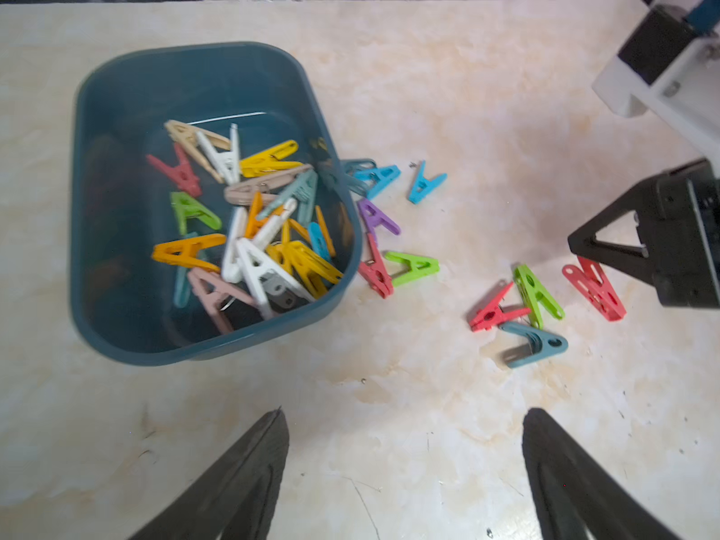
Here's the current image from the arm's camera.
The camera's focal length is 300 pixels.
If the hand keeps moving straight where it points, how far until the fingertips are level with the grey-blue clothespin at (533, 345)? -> around 5.3 inches
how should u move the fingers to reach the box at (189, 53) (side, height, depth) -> left: 7.0 inches, up: 4.7 inches, forward: 9.5 inches
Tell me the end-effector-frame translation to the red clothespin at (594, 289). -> right: 7.0 inches, down: 2.3 inches, forward: 6.8 inches
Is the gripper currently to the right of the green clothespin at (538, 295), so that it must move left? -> no
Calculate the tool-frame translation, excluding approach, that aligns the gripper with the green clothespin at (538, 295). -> right: 5.0 inches, down: 2.4 inches
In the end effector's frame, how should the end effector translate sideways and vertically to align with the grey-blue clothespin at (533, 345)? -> right: 4.4 inches, down: 3.3 inches
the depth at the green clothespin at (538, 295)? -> around 10.8 inches
